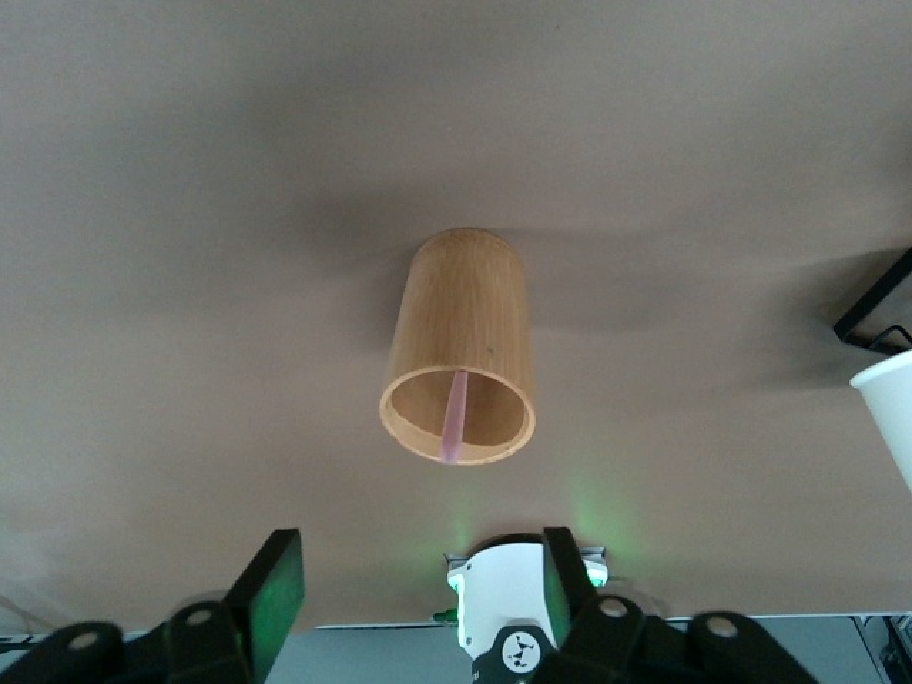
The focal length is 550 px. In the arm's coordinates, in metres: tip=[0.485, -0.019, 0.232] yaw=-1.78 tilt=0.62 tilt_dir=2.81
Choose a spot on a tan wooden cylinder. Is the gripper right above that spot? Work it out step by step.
Tan wooden cylinder: pixel (463, 314)
Where the gripper would land: (469, 189)
Offset right in the image: about 0.003 m
Offset up in the image: about -0.029 m
Image right, in the arm's axes = (cos(yaw), sin(yaw)) = (cos(-1.78), sin(-1.78)) = (-0.208, -0.978)
Image up, in the arm's axes = (-sin(yaw), cos(yaw)) = (0.978, -0.208)
Move = offset right * image right + offset up * image up = 0.003 * (-0.208, -0.978) + (-0.029) * (0.978, -0.208) = (-0.029, 0.003) m
Target = tip + move = (0.485, -0.019) + (-0.029, 0.003) = (0.456, -0.016) m
Distance to move = sqrt((-0.029)^2 + 0.003^2) = 0.029 m
Lined up (within 0.02 m)? 0.029 >= 0.02, so no
